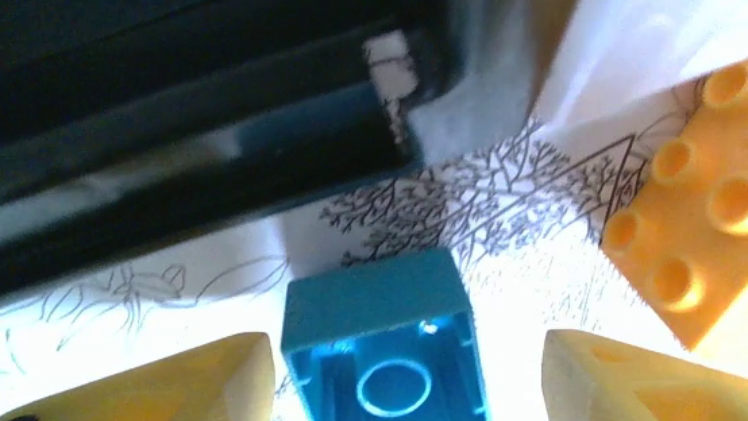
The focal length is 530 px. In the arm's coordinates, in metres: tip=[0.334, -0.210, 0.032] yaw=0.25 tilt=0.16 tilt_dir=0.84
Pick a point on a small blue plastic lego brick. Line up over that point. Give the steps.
Small blue plastic lego brick: at (377, 347)
Going straight down, the gripper lands at: (408, 351)
Error right in the image ≈ -0.006 m
Error up in the image ≈ 0.004 m
Image right, in the arm's axes = (cos(yaw), sin(yaw)) = (cos(0.25), sin(0.25)) = (0.969, 0.247)
Image up, in the arm's axes = (-sin(yaw), cos(yaw)) = (-0.247, 0.969)
Move = error right × image right + error up × image up = -0.006 × (0.969, 0.247) + 0.004 × (-0.247, 0.969) = (-0.007, 0.002) m
New position = tip + move = (0.334, -0.210) + (-0.007, 0.002) = (0.327, -0.208) m
Distance to move = √((-0.007)² + 0.002²) = 0.007 m
Lined up before the move (within 0.02 m)? 0.007 < 0.02, so yes
